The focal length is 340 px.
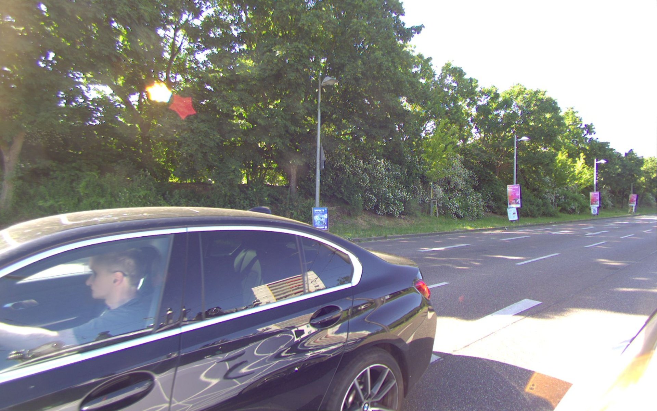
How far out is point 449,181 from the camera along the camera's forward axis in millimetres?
26699

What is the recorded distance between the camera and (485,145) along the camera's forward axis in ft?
101

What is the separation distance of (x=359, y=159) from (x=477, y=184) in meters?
16.3

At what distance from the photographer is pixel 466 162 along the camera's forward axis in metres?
30.2

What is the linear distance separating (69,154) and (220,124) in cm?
693

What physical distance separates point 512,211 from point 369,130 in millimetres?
15630

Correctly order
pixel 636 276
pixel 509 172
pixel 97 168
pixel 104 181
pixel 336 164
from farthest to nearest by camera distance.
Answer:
pixel 509 172 → pixel 336 164 → pixel 97 168 → pixel 104 181 → pixel 636 276

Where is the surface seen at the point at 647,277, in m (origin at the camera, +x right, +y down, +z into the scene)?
(6.65, 1.51, 6.97)

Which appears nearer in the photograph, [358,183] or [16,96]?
[16,96]

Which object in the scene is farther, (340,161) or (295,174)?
(340,161)

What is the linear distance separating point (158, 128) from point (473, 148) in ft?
86.2

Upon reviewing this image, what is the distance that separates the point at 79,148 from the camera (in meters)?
14.3

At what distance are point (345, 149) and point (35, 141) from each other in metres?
15.5

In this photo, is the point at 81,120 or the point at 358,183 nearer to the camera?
the point at 81,120

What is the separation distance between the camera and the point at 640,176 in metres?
48.1

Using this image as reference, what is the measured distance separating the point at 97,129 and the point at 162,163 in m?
3.31

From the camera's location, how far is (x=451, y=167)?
27.0 metres

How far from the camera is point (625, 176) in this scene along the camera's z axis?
47.7m

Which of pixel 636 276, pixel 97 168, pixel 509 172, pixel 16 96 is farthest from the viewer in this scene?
pixel 509 172

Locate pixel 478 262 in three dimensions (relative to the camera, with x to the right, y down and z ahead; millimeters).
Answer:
(4018, 1515, 8854)

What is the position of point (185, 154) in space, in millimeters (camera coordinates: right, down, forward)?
(-5653, -1854, 13849)

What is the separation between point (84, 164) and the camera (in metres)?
13.5

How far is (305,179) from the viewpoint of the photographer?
19.2 meters
